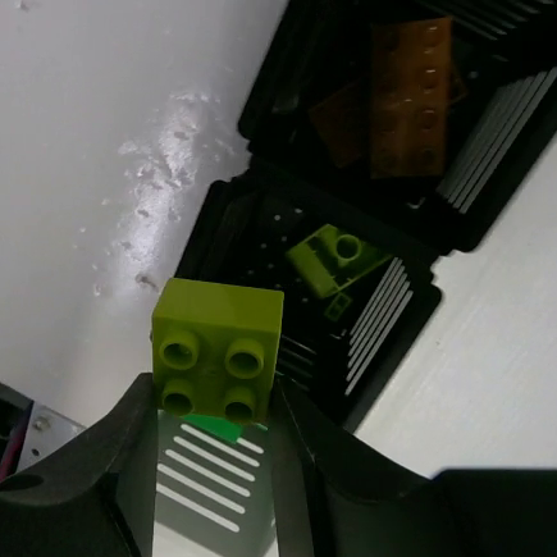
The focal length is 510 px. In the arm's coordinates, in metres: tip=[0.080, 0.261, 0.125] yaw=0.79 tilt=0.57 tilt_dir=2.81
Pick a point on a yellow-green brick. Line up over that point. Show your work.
Yellow-green brick: pixel (218, 348)
Spot straight below the gripper: (286, 266)
Offset right in the picture ≈ 0.007 m, ignoring height (the point only appears left of the landing spot because of the viewpoint)
Offset up in the picture ≈ 0.023 m, ignoring height (the point only appears below the landing spot because of the viewpoint)
Picture right, in the arm's axes = (cos(yaw), sin(yaw)) = (cos(0.79), sin(0.79)) = (0.704, 0.710)
Picture up, in the arm's axes = (-sin(yaw), cos(yaw)) = (-0.710, 0.704)
Move = offset right * picture right + offset up * picture up = 0.007 * (0.704, 0.710) + 0.023 * (-0.710, 0.704) = (-0.011, 0.021) m
New position = tip + move = (0.080, 0.261) + (-0.011, 0.021) = (0.069, 0.282) m
Length of the move = sqrt((-0.011)^2 + 0.021^2) = 0.024 m
Lined up before moving (within 0.02 m)? 0.024 >= 0.02, so no
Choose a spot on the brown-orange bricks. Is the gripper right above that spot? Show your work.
Brown-orange bricks: pixel (407, 96)
Spot straight below the gripper: (286, 266)
Offset right in the picture ≈ 0.053 m
Offset up in the picture ≈ 0.085 m
Picture right, in the arm's axes = (cos(yaw), sin(yaw)) = (cos(0.79), sin(0.79)) = (0.704, 0.710)
Picture up, in the arm's axes = (-sin(yaw), cos(yaw)) = (-0.710, 0.704)
Move = offset right * picture right + offset up * picture up = 0.053 * (0.704, 0.710) + 0.085 * (-0.710, 0.704) = (-0.023, 0.097) m
New position = tip + move = (0.080, 0.261) + (-0.023, 0.097) = (0.057, 0.358) m
Length of the move = sqrt((-0.023)^2 + 0.097^2) = 0.100 m
Lined up (within 0.02 m)? 0.100 >= 0.02, so no
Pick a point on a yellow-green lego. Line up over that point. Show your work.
Yellow-green lego: pixel (337, 256)
Spot straight below the gripper: (286, 266)
Offset right in the picture ≈ 0.028 m
Offset up in the picture ≈ 0.012 m
Picture right, in the arm's axes = (cos(yaw), sin(yaw)) = (cos(0.79), sin(0.79)) = (0.704, 0.710)
Picture up, in the arm's axes = (-sin(yaw), cos(yaw)) = (-0.710, 0.704)
Move = offset right * picture right + offset up * picture up = 0.028 * (0.704, 0.710) + 0.012 * (-0.710, 0.704) = (0.011, 0.028) m
New position = tip + move = (0.080, 0.261) + (0.011, 0.028) = (0.091, 0.289) m
Length of the move = sqrt(0.011^2 + 0.028^2) = 0.030 m
Lined up before moving (within 0.02 m)? 0.030 >= 0.02, so no
